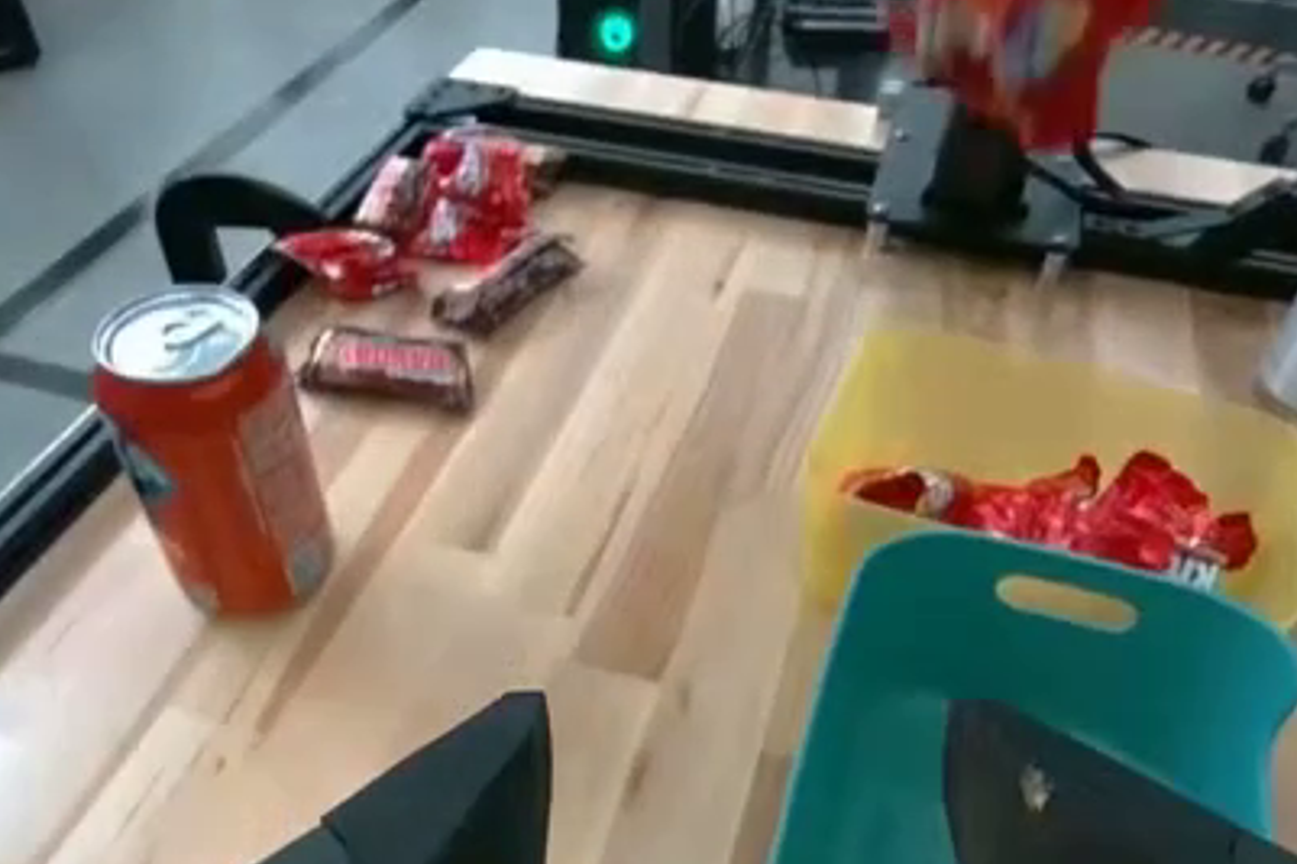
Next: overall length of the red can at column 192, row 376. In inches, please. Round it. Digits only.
5
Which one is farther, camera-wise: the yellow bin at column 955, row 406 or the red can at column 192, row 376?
yellow bin
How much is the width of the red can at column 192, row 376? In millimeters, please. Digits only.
61
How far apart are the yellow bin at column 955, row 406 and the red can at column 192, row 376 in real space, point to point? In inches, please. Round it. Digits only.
13
